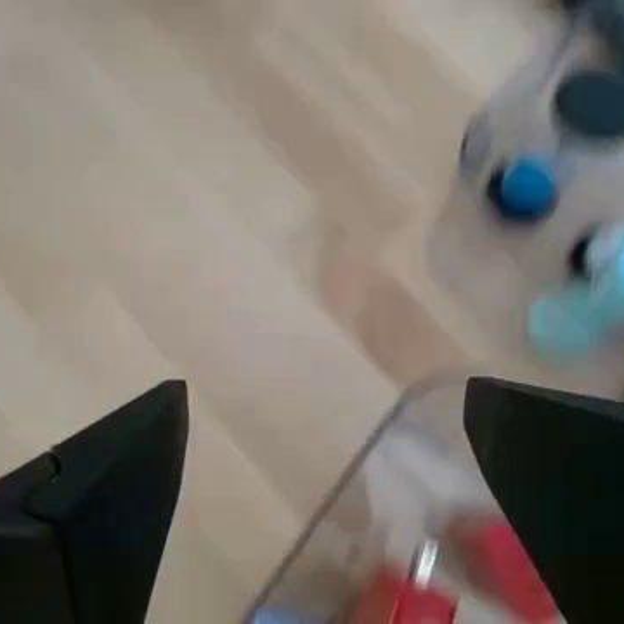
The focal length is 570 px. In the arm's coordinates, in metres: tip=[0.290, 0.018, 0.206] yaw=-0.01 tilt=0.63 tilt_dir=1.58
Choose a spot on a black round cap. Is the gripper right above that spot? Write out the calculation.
Black round cap: at (600, 103)
Where the gripper would land: (304, 445)
Offset right in the picture ≈ 0.144 m
Offset up in the picture ≈ 0.160 m
Picture right, in the arm's axes = (cos(yaw), sin(yaw)) = (cos(-0.01), sin(-0.01)) = (1.000, -0.010)
Picture up, in the arm's axes = (-sin(yaw), cos(yaw)) = (0.010, 1.000)
Move = offset right * picture right + offset up * picture up = 0.144 * (1.000, -0.010) + 0.160 * (0.010, 1.000) = (0.146, 0.159) m
Goal = tip + move = (0.290, 0.018) + (0.146, 0.159) = (0.436, 0.177) m
Distance to move = sqrt(0.146^2 + 0.159^2) = 0.216 m
Lined up (within 0.02 m)? 0.216 >= 0.02, so no
